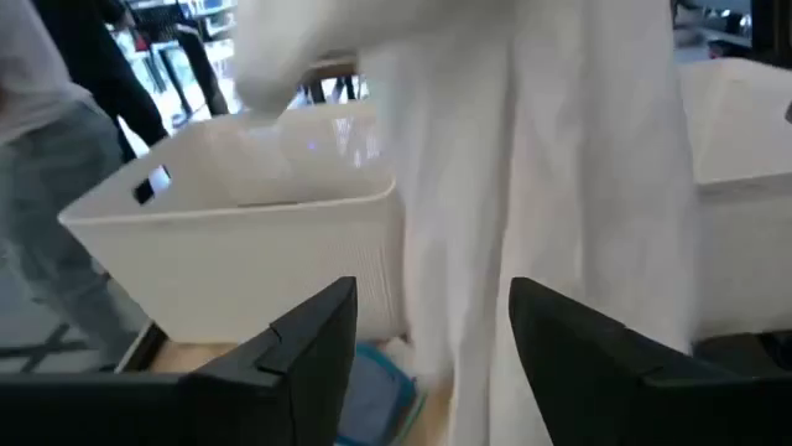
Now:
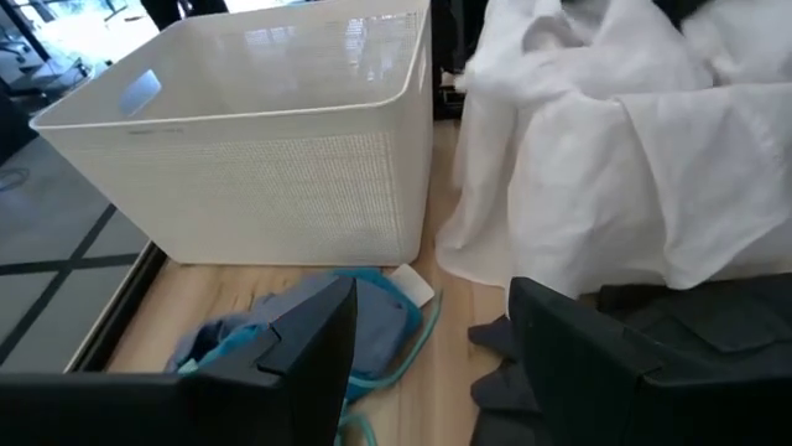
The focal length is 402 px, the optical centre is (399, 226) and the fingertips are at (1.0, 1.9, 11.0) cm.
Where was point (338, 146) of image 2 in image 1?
[336, 237]
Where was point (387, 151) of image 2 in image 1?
[380, 241]
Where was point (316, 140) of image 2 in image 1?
[315, 231]
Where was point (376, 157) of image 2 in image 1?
[370, 246]
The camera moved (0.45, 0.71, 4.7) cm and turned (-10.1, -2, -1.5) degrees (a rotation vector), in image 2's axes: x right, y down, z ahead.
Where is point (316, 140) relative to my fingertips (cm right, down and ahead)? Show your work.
In image 1: (315, 231)
Lens distortion: small
With the camera's turn undone = (315, 231) rotated by (10.1, 2, 1.5) degrees = (329, 158)
Disparity in y = 158 − 140 = 18 px
Pixels from centre = 158 − 226 = -68 px
Depth = (focal length × move down − pixels from centre × move ahead) / disparity = (402 × 0.71 − (-68) × 4.7) / 18 = (285.42 − (-319.6)) / 18 = 605.02 / 18 = 33.6 cm
Right of the camera = (x − centre x) × depth / focal length = (316 − 399) × 33.6 / 402 = -6.9 cm
Down from the camera = (y − centre y) × depth / focal length = (140 − 226) × 33.6 / 402 = -7.2 cm
Offset = (right, down, depth) − fingertips = (-6.9, -7.2, 33.6) − (1.0, 1.9, 11.0) = (-7.9, -9.1, 22.6) cm
Is that point where the fingertips would close? no
